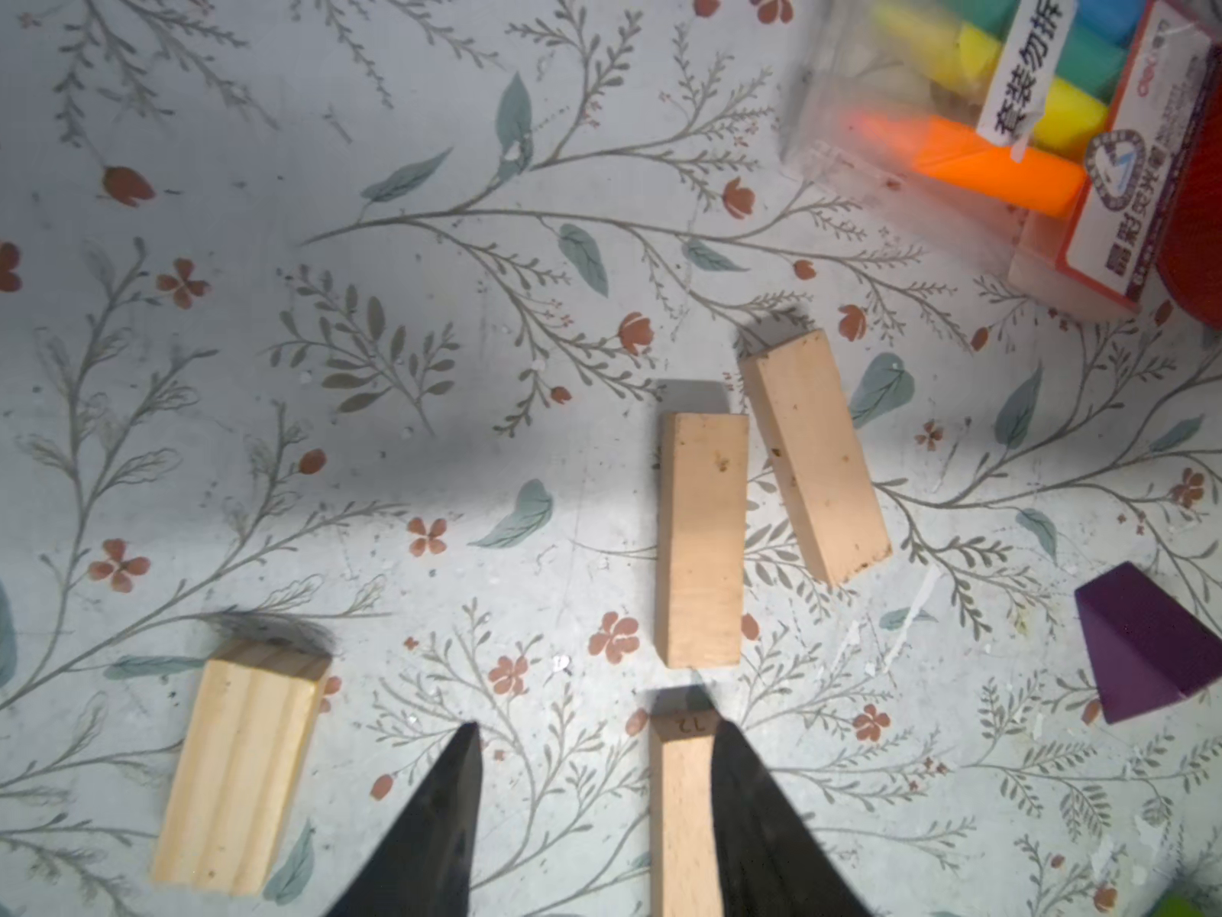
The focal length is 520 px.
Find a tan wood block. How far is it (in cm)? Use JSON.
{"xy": [795, 390], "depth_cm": 16.2}
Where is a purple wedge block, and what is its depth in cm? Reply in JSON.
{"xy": [1156, 654], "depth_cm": 18.8}
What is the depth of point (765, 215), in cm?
17.1
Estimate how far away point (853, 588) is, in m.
0.187
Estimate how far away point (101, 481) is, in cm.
14.2
